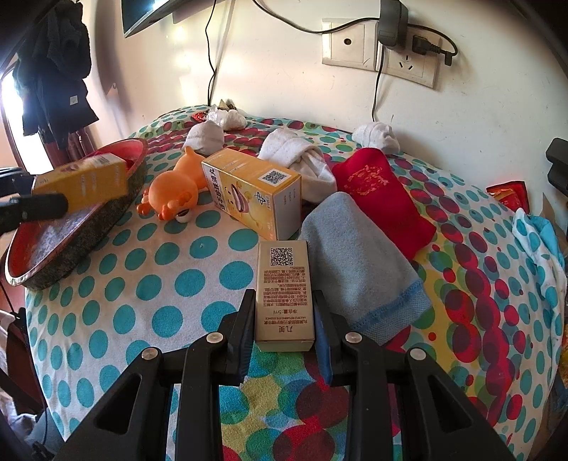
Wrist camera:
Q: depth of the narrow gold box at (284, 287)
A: approx. 11cm
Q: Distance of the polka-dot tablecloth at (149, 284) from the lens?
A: approx. 15cm
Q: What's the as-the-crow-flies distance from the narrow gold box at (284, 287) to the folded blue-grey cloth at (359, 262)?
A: approx. 4cm
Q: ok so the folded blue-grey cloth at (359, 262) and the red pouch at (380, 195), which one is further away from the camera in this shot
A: the red pouch
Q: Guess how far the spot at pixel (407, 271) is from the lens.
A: approx. 12cm
